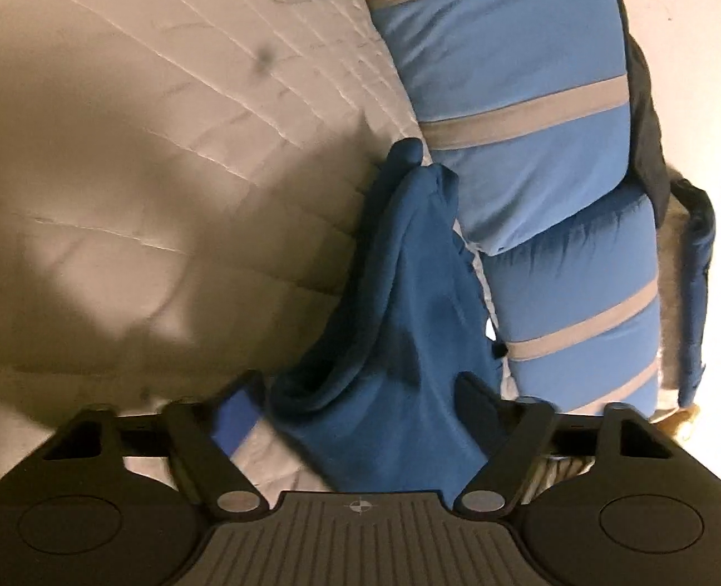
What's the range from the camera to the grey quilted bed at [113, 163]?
Estimated at 0.118 m.

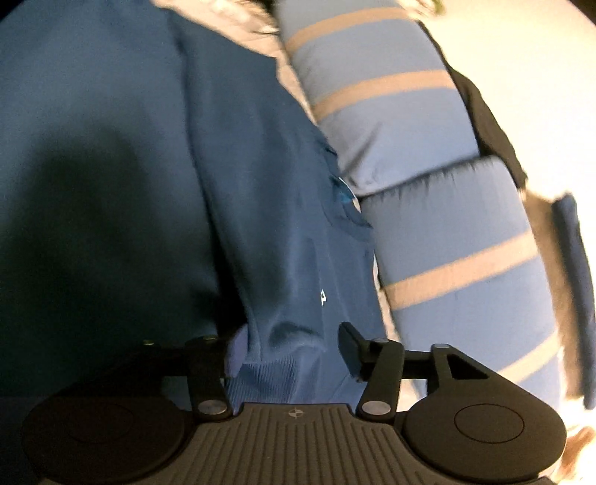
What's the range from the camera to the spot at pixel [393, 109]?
Estimated at 0.458 m.

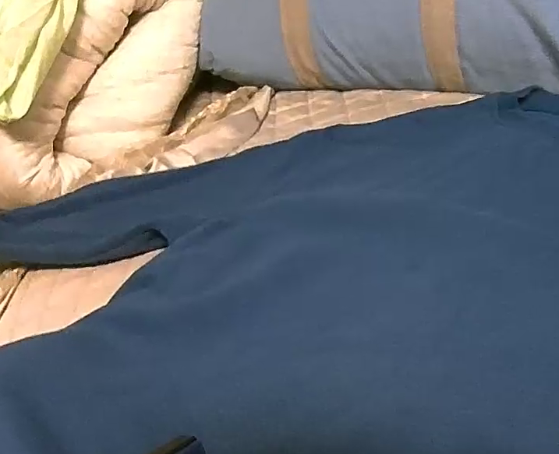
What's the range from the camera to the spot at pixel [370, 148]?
Estimated at 0.525 m.

